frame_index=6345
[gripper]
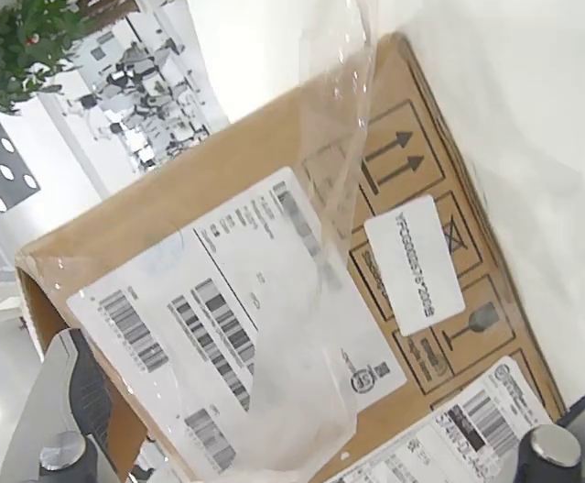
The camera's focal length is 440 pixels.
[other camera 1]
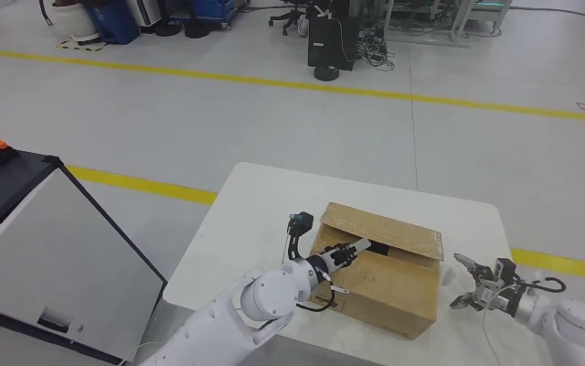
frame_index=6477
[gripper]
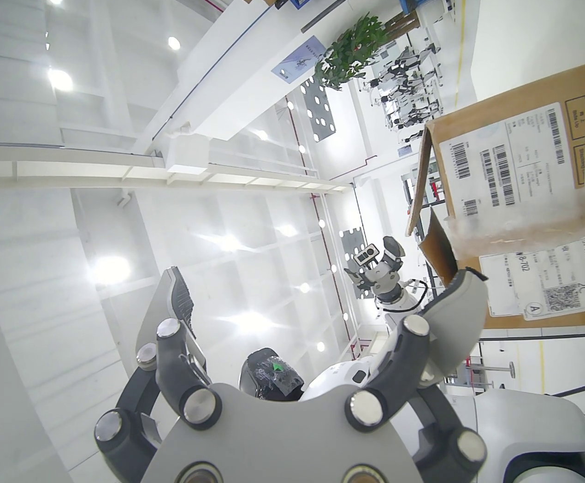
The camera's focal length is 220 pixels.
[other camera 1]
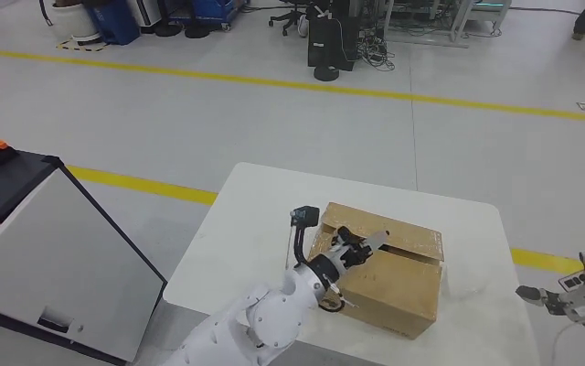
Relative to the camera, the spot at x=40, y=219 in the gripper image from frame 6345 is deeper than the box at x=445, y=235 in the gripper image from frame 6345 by 239.6 in.
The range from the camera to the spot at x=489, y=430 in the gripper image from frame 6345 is 7.8 in.
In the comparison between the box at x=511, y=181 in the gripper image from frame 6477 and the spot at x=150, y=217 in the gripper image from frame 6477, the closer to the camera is the box at x=511, y=181 in the gripper image from frame 6477.
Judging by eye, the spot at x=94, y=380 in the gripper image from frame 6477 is 121.2 in from the camera.
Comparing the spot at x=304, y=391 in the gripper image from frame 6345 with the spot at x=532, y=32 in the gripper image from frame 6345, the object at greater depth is the spot at x=304, y=391 in the gripper image from frame 6345.
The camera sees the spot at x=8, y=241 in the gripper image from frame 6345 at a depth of 247.1 in.
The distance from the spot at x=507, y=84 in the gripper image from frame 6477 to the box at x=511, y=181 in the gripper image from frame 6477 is 17.4 in.
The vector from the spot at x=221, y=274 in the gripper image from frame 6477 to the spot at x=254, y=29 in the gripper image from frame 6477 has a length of 160.3 in.
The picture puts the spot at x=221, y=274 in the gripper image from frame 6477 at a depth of 186.6 in.
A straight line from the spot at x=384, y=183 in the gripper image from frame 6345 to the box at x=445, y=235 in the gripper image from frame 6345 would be 1.4 in long.
